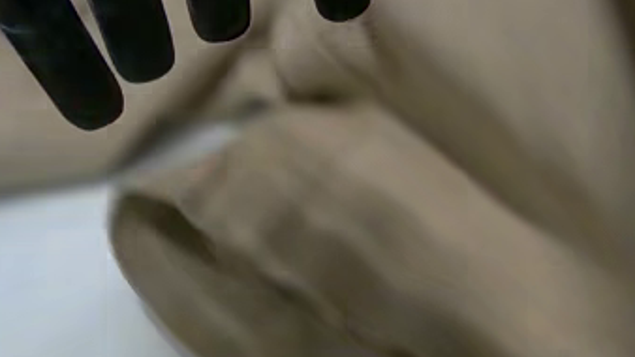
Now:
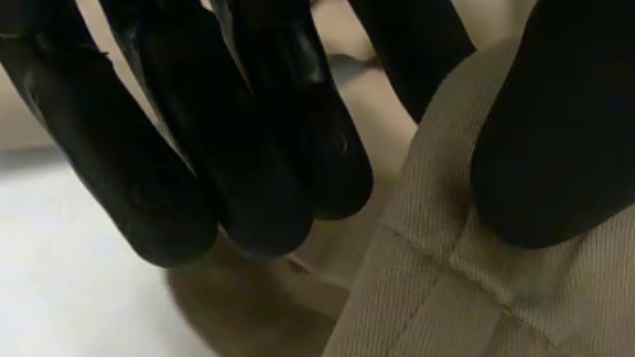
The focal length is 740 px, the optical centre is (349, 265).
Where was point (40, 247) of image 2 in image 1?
[22, 259]
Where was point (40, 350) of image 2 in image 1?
[20, 338]
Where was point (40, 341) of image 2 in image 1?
[20, 331]
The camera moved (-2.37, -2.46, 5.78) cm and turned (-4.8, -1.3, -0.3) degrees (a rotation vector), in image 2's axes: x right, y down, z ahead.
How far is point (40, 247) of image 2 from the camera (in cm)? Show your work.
In image 1: (22, 259)
Lens distortion: small
Without the rotation = (22, 259) rotated by (4.8, 1.3, 0.3) degrees = (41, 196)
Parallax in y = 196 - 247 = -51 px
Pixels from centre = 196 - 265 = -69 px
Depth = (focal length · move down - pixels from centre · move ahead) / parallax = (740 · (-2.46) - (-69) · 5.78) / (-51) = (-1820.4 - (-398.82)) / (-51) = -1421.58 / (-51) = 27.9 cm
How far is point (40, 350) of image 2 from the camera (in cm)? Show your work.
In image 1: (20, 338)
Lens distortion: small
Without the rotation = (20, 338) rotated by (4.8, 1.3, 0.3) degrees = (41, 274)
Parallax in y = 274 - 350 = -76 px
Pixels from centre = 274 - 265 = 9 px
Depth = (focal length · move down - pixels from centre · move ahead) / parallax = (740 · (-2.46) - 9 · 5.78) / (-76) = (-1820.4 - 52.02) / (-76) = -1872.42 / (-76) = 24.6 cm
